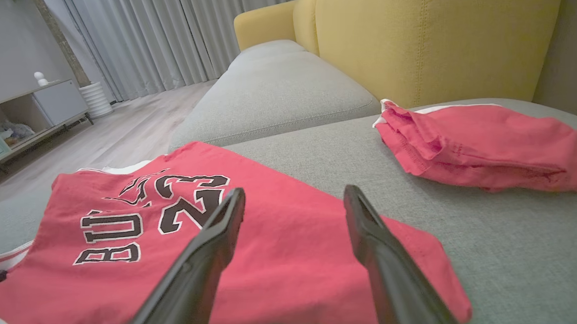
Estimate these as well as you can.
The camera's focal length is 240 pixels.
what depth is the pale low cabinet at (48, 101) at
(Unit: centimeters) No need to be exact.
About 214 cm.
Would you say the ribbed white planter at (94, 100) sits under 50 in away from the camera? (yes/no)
No.
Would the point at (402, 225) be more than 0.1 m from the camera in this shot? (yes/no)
Yes.
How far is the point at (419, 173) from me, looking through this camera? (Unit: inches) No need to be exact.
About 8 in.
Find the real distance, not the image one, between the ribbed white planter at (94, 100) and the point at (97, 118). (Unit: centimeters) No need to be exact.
About 22 cm.
